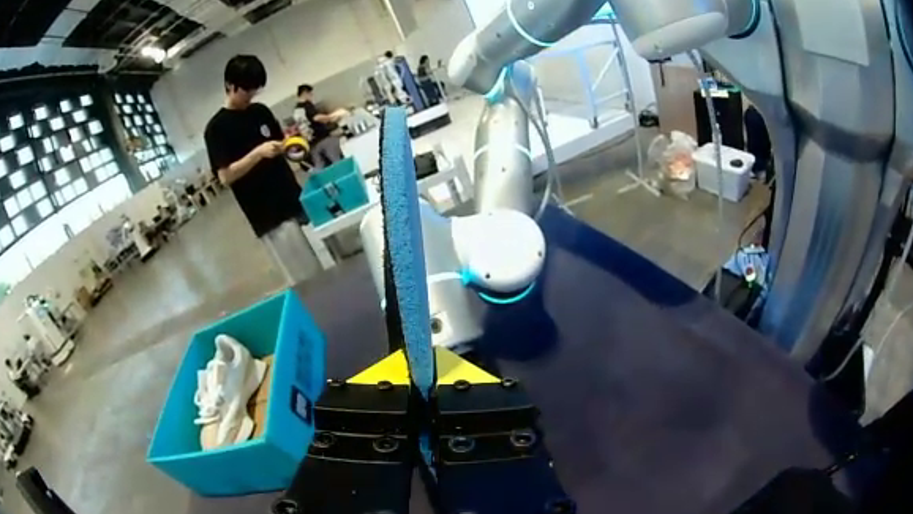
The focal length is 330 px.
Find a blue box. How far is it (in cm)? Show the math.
Location: (335, 188)
Endpoints: (303, 207), (362, 177)
Size in the image = √((362 − 303)² + (207 − 177)²) = 66 px
Physical size ≈ 29.9 cm
Distance = focal length × physical size ÷ size in the image = 330 × 29.9 ÷ 66 = 149.5 cm
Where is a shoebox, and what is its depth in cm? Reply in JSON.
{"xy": [232, 464], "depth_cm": 32.0}
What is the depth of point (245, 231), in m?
4.496
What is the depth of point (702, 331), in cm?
34.5
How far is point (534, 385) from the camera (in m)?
0.417
